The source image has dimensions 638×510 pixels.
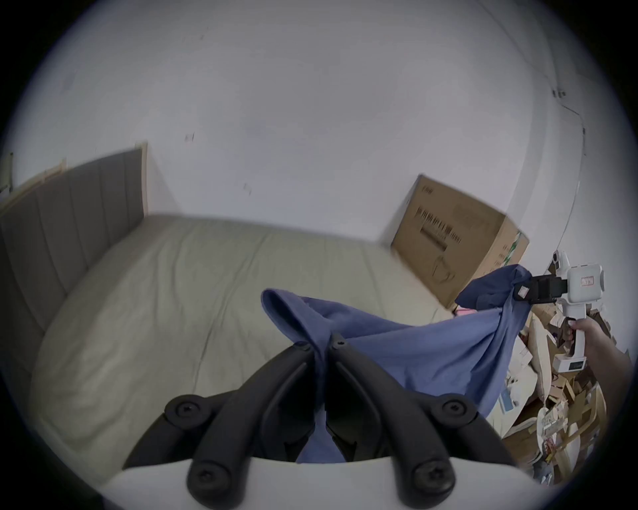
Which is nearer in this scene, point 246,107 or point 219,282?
point 219,282

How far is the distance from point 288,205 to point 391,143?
2.156 feet

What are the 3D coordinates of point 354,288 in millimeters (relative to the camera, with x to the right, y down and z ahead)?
(131, 120, 690)

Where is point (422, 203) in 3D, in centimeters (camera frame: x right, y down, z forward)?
(59.9, -30.3, 96.8)

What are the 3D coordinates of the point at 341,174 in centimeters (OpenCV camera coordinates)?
(11.5, -41.8, 91.2)

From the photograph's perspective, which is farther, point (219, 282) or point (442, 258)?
point (442, 258)

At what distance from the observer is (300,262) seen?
73.9 cm

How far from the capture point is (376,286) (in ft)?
2.415

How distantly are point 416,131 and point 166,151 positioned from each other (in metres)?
1.327

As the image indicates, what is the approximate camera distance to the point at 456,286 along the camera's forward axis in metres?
0.700

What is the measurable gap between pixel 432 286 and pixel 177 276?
1079 mm

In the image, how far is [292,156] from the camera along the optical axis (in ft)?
2.672

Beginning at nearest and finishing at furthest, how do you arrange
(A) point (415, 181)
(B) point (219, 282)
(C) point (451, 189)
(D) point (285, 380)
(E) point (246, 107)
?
(D) point (285, 380)
(B) point (219, 282)
(E) point (246, 107)
(C) point (451, 189)
(A) point (415, 181)

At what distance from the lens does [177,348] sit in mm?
308

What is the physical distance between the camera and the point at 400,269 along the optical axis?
0.928 metres

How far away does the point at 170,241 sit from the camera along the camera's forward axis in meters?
0.609

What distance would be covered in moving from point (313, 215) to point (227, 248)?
49.4cm

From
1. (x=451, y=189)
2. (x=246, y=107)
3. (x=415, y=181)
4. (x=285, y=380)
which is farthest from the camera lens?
(x=415, y=181)

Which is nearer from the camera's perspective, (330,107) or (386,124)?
(330,107)

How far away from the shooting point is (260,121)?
2.259 feet

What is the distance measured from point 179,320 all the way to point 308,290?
15.70 inches

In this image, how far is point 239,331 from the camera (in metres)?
0.408

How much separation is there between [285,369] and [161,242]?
2.654ft
